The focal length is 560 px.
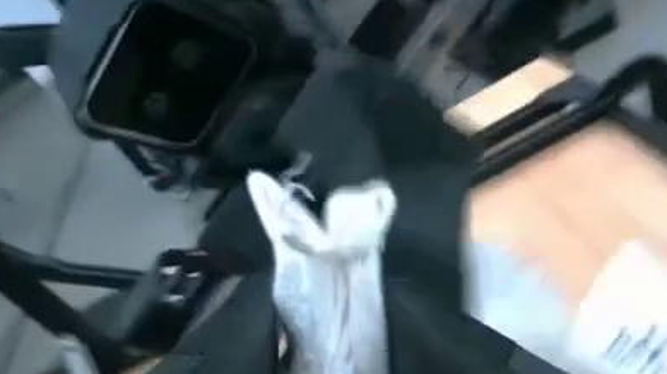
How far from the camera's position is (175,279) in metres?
0.185

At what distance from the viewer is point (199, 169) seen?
0.582 feet

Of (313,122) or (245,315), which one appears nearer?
(245,315)

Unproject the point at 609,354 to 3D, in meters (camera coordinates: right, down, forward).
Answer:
(0.234, 0.143, 0.490)

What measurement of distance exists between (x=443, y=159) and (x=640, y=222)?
0.501 metres

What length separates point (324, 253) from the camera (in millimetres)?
100

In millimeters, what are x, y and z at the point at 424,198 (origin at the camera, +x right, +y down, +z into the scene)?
(23, 3, 145)

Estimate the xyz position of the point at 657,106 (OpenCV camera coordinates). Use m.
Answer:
(0.391, -0.097, 0.708)

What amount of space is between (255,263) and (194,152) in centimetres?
4.3

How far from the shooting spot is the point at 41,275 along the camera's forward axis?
0.663 metres

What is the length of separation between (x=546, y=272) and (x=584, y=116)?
22.9 centimetres

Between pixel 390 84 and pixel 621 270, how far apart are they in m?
0.489

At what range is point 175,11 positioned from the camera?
140 mm

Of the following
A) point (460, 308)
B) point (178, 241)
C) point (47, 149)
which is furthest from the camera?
point (47, 149)

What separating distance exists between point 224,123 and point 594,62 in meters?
2.440

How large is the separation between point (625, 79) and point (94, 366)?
0.772 m

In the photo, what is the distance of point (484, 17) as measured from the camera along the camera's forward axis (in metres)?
0.155

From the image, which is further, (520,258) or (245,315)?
(520,258)

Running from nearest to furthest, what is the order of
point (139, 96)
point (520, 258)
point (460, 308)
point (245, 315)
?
point (245, 315) → point (460, 308) → point (139, 96) → point (520, 258)

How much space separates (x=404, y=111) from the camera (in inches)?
5.66

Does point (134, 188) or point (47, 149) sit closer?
point (134, 188)

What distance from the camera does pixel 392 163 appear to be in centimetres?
14.4

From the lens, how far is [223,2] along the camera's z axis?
15.0 centimetres
